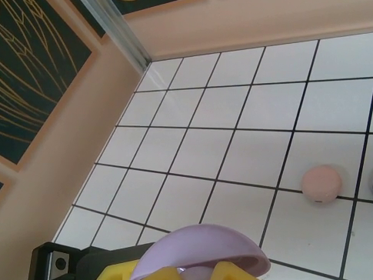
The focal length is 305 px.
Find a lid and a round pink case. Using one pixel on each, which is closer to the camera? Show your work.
Lid: at (200, 250), depth ≈ 9.7 cm
Round pink case: at (322, 185), depth ≈ 38.3 cm
Compare the depths: 9.7 < 38.3
Closer to the camera: lid
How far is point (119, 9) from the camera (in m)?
0.706
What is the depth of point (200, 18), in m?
0.640
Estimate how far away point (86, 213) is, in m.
0.593
